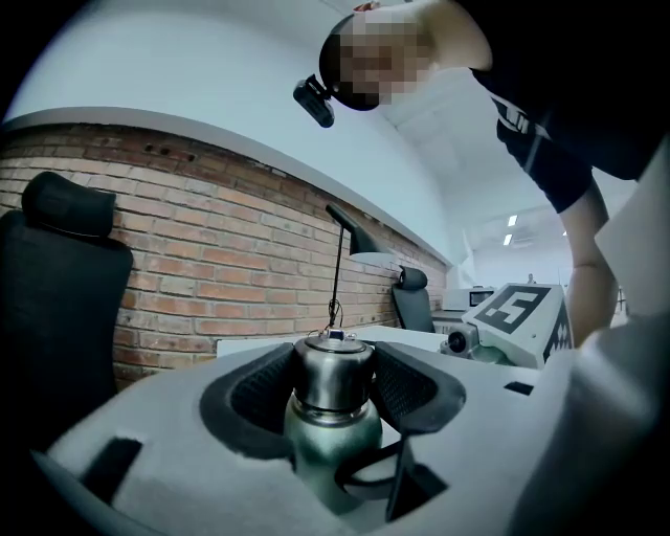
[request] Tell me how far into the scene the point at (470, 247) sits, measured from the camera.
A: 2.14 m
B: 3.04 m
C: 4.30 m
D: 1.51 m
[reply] C
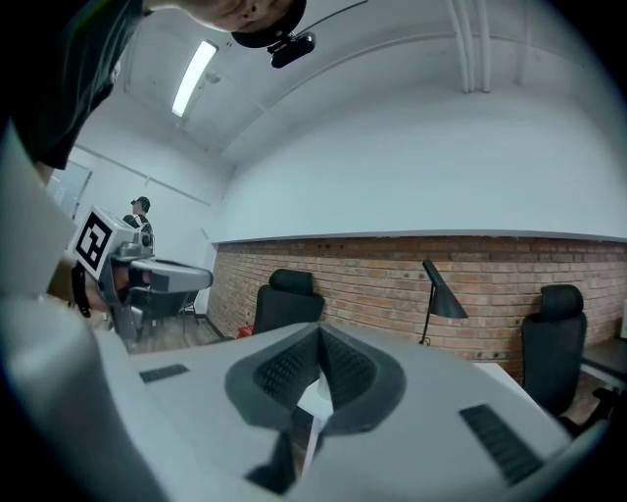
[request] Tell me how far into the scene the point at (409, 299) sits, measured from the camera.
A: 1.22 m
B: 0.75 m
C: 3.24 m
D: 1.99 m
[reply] B
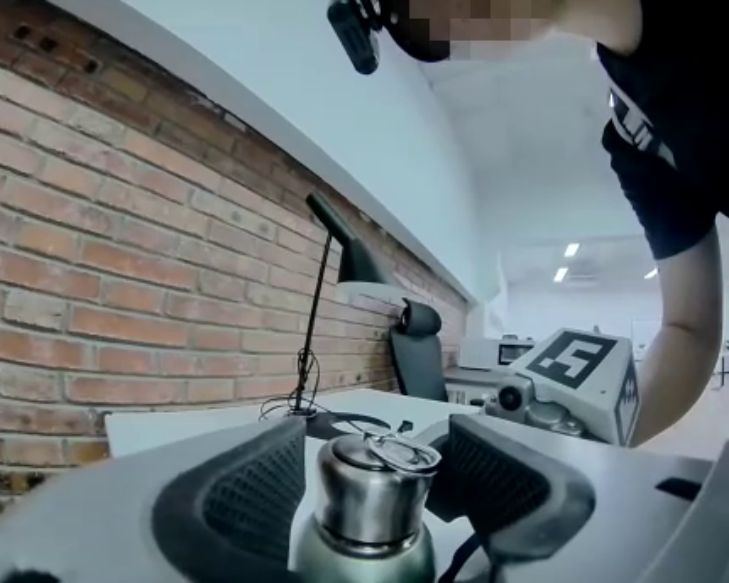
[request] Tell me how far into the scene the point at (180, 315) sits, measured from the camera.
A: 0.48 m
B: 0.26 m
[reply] A
